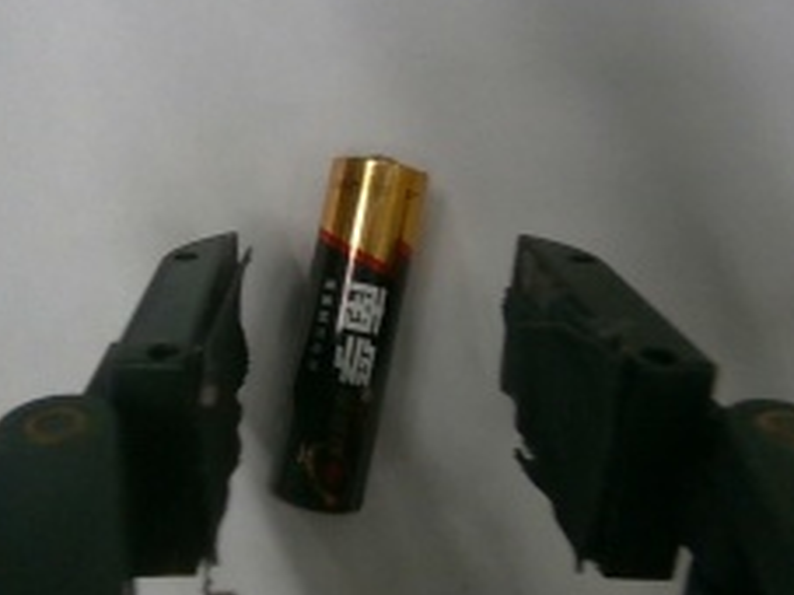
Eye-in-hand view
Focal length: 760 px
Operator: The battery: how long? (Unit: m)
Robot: The true length of the battery, not its pixel size, is 0.050m.
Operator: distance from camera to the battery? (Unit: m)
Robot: The range from the camera to the battery is 0.105m.
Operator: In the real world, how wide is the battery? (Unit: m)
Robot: To grasp the battery, the gripper must open about 0.012m.
